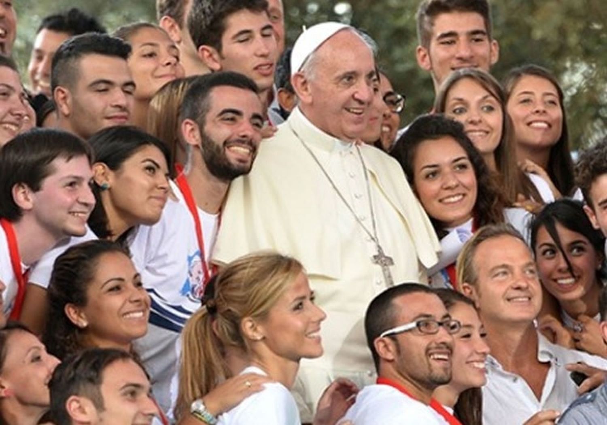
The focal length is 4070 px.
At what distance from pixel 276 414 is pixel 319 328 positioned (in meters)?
0.95

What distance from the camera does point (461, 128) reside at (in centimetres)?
1850

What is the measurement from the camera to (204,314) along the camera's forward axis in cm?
1548

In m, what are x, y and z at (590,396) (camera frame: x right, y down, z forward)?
(1.10, 0.70, 15.65)

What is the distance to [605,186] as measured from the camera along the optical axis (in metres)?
17.8

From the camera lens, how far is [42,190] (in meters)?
15.7

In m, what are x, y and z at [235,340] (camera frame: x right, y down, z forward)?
(-0.26, 0.48, 15.37)

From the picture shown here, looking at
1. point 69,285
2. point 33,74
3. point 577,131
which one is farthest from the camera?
point 577,131

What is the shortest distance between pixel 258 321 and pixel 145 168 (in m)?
1.48

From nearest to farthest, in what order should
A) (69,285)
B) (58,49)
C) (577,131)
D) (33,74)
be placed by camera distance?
(69,285)
(58,49)
(33,74)
(577,131)

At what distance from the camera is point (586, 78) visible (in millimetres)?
29875

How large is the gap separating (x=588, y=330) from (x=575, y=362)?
19.4 inches

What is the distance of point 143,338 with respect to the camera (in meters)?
16.5

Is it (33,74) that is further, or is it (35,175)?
(33,74)

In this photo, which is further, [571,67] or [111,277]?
[571,67]

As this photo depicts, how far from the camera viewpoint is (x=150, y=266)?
1664 cm

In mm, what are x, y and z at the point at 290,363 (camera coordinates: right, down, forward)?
(-50, 570, 15359)

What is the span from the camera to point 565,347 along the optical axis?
58.7 feet

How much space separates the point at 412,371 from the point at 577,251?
2.80 metres

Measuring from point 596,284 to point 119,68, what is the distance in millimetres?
2380

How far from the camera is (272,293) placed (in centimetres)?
1540

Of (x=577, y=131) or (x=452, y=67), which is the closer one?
(x=452, y=67)

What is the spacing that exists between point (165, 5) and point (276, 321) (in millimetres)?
5397
